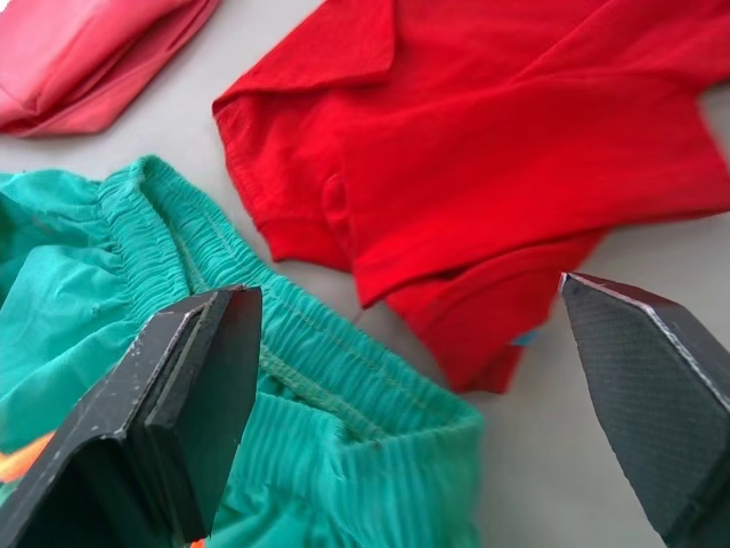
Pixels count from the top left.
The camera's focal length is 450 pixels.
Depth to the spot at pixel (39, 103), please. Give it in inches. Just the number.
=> 11.8
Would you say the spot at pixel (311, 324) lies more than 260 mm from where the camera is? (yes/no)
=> no
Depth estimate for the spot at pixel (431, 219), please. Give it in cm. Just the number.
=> 16.8
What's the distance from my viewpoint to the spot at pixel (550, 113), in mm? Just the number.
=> 170
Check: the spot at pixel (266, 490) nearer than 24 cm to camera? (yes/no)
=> yes
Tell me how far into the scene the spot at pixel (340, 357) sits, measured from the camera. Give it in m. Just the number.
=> 0.145
